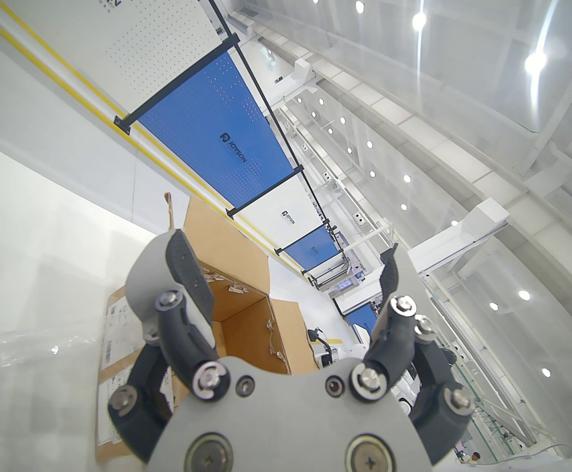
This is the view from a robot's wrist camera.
I'd like the distance from the camera to the point at (355, 88). (Unit: meters)
=> 5.97
Which one's nearer, the point at (499, 141) or the point at (327, 94)?
=> point at (499, 141)
Is the point at (332, 291) at a shallower depth than the point at (300, 241)?
=> no
Range to the point at (282, 96) in meters?
=> 6.77
Quick check: how far is the point at (426, 107) from the point at (300, 241) in meters?
=> 4.33
